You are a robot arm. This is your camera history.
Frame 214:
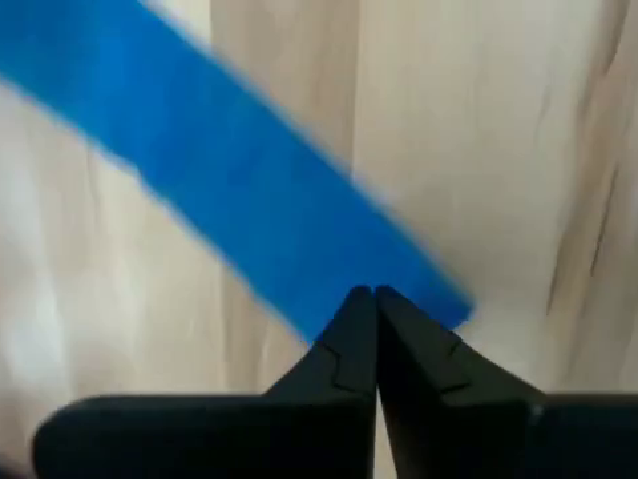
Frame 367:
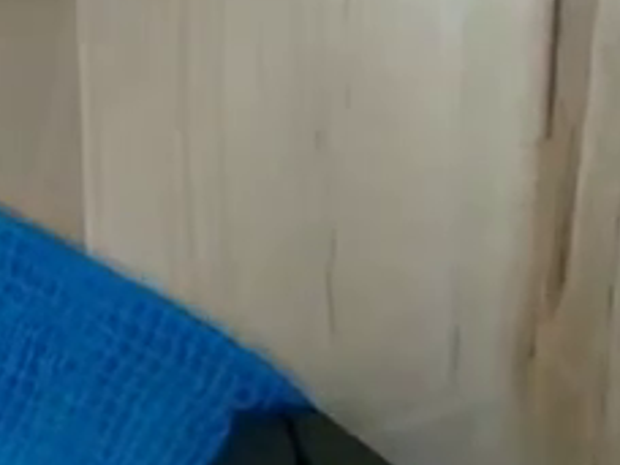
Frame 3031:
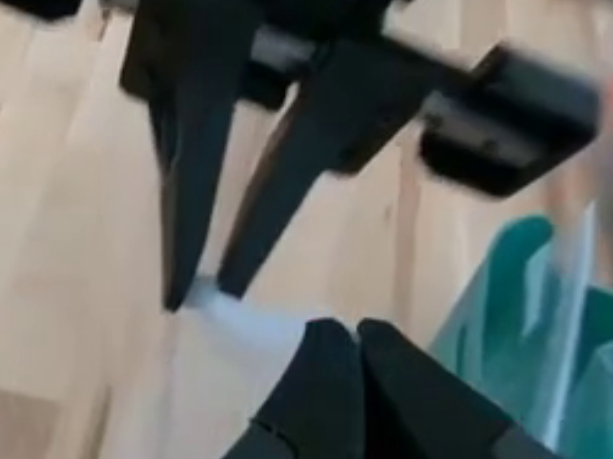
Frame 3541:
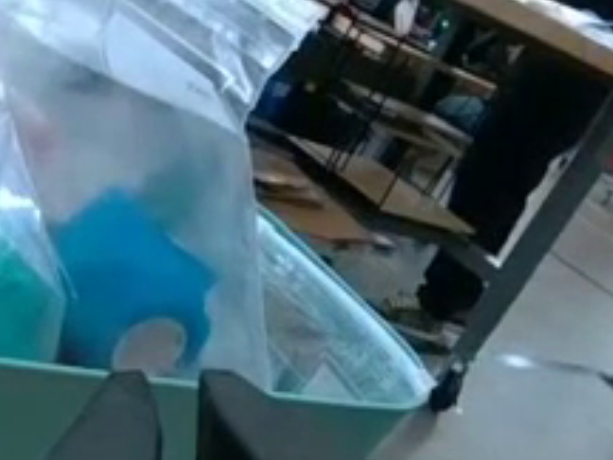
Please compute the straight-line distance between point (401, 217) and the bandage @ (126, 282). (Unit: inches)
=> About 87.2 in.
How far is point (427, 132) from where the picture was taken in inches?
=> About 109.8 in.
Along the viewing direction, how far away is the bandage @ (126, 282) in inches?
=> About 12.1 in.
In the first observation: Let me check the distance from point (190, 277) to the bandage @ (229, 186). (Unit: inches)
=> About 1.5 in.
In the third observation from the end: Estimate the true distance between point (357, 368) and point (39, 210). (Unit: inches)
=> About 1.6 in.
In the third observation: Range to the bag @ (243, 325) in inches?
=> About 18.3 in.
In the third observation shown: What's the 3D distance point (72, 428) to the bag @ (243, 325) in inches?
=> About 4.5 in.
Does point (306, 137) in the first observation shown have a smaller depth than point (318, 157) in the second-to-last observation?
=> Yes.
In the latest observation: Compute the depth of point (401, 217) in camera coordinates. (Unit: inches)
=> About 98.5 in.
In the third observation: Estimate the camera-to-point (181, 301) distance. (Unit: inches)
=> About 7.5 in.
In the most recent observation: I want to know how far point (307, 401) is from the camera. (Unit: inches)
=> About 11.4 in.
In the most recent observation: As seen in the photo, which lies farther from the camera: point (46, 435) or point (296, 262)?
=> Point (296, 262).
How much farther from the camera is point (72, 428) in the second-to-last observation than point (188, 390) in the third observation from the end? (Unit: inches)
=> 12.0 in.
